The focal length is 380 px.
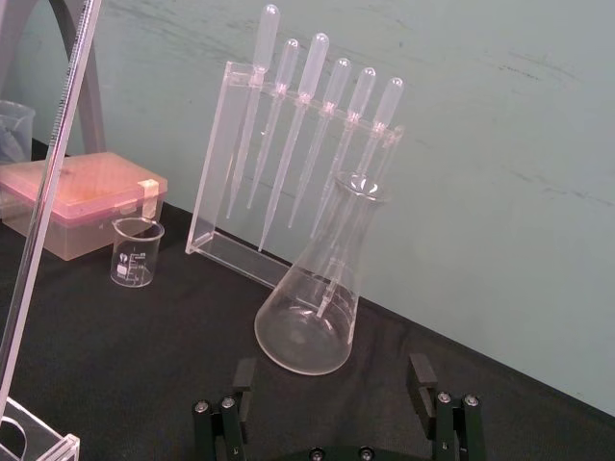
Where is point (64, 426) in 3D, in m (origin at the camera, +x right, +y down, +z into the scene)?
(-0.136, 0.110, 0.209)

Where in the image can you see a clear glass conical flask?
(313, 317)

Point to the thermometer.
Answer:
(46, 192)

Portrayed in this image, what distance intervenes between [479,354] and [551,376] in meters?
0.34

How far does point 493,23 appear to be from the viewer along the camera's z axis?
509mm

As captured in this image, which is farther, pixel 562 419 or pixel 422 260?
pixel 422 260

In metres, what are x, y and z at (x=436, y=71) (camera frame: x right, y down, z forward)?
(0.188, -0.232, 0.551)

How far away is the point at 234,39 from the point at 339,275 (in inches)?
20.77

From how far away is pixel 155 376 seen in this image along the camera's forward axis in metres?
0.25

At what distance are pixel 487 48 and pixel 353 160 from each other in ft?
1.08

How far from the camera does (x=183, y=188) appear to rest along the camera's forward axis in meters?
0.77

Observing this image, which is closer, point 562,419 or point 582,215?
point 562,419

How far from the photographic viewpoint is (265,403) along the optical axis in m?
0.26

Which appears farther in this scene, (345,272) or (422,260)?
(422,260)

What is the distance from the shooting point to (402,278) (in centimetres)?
65.9

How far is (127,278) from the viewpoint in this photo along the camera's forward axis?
318mm

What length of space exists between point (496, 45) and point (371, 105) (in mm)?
186

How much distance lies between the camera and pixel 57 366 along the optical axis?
0.783ft

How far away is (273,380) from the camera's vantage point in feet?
0.93
